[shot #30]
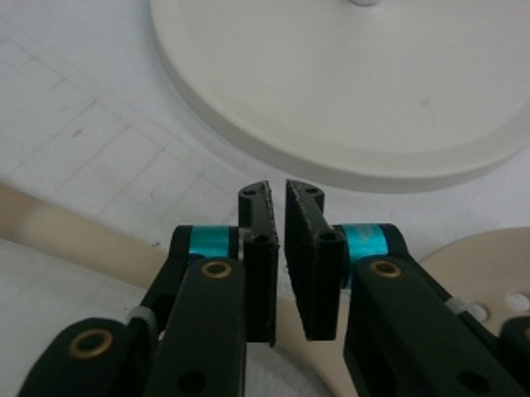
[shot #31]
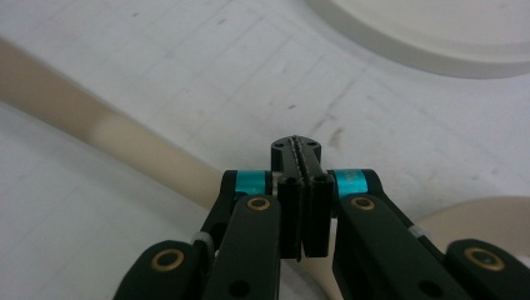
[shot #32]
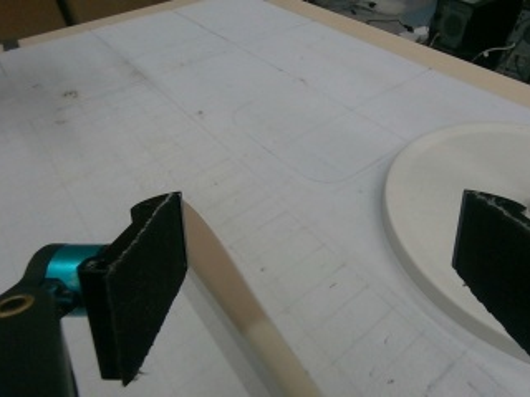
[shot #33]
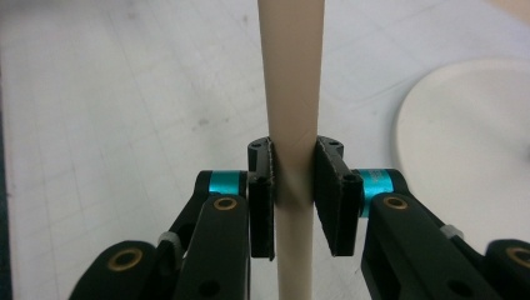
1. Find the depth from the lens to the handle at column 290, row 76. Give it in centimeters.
Looks like 7.5 centimetres.
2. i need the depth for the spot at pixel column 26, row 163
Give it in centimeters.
The spot at pixel column 26, row 163 sits about 23.1 centimetres away.
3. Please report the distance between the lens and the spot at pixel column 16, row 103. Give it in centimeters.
Maybe 26.4 centimetres.
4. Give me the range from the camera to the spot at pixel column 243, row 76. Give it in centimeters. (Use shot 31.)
Roughly 14.2 centimetres.
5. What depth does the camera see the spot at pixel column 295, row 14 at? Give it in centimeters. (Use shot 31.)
About 15.5 centimetres.
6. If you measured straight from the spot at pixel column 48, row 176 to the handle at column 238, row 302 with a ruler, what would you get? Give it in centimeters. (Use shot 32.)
Straight line: 20.7 centimetres.
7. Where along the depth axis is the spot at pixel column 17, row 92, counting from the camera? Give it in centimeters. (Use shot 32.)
Looks like 41.6 centimetres.
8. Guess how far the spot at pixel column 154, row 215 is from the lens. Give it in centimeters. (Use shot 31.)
The camera is 11.9 centimetres from the spot at pixel column 154, row 215.
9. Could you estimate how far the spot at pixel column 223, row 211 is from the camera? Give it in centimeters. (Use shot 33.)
6.6 centimetres or so.
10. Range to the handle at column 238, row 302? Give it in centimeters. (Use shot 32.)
Maybe 20.9 centimetres.
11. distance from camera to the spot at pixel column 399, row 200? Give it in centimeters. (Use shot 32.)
Its depth is about 24.0 centimetres.
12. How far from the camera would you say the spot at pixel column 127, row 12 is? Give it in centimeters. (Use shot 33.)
Depth: 32.5 centimetres.
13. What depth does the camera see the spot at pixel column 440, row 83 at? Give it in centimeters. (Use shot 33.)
Roughly 22.6 centimetres.
